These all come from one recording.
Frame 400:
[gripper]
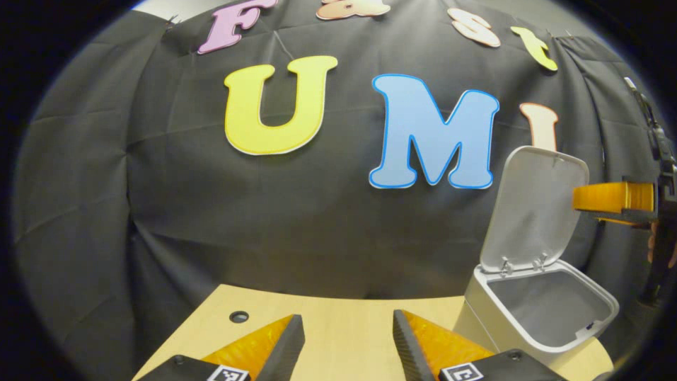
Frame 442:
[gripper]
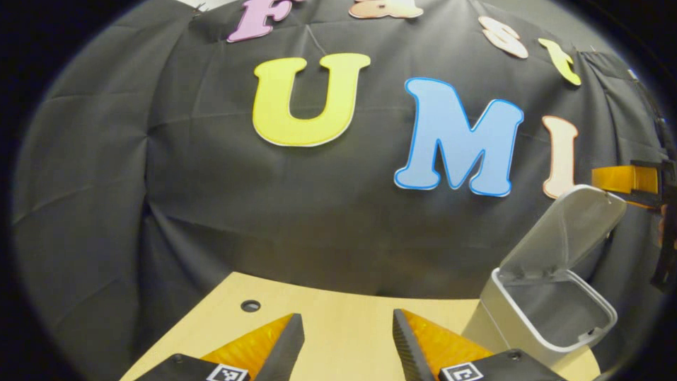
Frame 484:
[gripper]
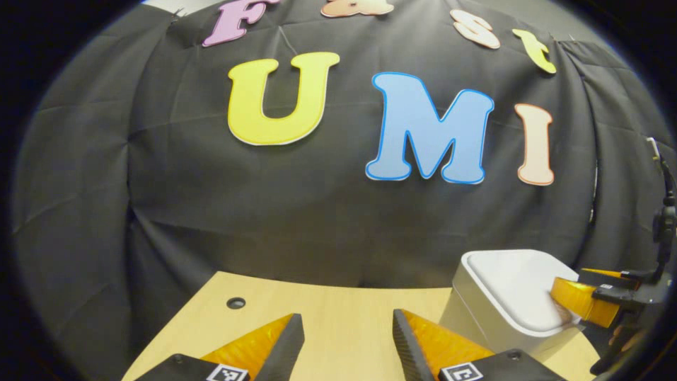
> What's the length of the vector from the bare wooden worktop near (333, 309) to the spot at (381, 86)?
approx. 70.2 centimetres
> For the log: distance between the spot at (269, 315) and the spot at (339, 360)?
approx. 24.3 centimetres
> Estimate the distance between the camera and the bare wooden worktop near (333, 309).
approx. 55.5 centimetres
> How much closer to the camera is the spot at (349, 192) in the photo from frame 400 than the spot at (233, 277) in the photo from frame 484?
12.0 centimetres
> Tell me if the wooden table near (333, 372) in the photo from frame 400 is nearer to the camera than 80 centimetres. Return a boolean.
true
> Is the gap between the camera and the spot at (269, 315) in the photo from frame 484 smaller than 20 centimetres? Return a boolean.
false
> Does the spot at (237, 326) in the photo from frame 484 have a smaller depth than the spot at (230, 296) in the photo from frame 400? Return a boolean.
true
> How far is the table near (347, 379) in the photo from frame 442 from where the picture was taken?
approx. 30.3 centimetres
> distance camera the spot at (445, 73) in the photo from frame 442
approx. 49.8 centimetres
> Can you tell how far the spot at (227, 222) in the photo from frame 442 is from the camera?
approx. 62.4 centimetres
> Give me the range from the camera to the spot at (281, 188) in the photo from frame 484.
approx. 58.8 centimetres
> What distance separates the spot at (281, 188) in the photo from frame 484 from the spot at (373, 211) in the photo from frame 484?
approx. 25.4 centimetres
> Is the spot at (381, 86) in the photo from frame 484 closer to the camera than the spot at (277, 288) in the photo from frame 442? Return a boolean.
true
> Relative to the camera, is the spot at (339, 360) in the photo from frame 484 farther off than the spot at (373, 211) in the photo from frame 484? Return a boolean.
false
